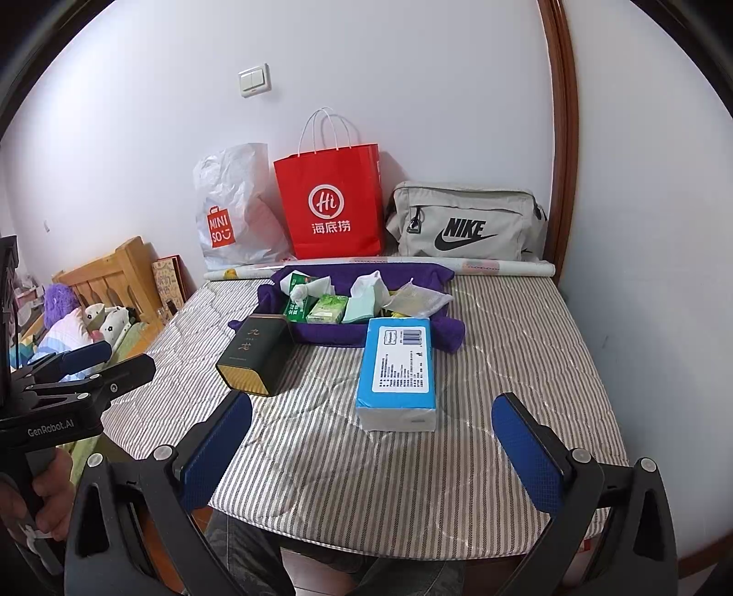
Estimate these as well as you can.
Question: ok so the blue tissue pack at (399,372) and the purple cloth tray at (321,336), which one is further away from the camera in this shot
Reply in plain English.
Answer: My answer is the purple cloth tray.

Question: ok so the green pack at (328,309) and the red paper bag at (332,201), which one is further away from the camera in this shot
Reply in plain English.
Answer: My answer is the red paper bag.

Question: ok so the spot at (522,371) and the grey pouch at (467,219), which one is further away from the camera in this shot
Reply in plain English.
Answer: My answer is the grey pouch at (467,219).

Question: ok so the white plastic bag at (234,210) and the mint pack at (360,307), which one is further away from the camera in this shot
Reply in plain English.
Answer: My answer is the white plastic bag.

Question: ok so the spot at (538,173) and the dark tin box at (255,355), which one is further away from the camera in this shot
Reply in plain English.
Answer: My answer is the spot at (538,173).

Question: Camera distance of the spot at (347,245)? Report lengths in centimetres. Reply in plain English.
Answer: Somewhere near 67.1 cm.

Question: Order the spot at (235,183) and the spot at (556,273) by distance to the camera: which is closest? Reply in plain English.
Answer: The spot at (235,183), I think.

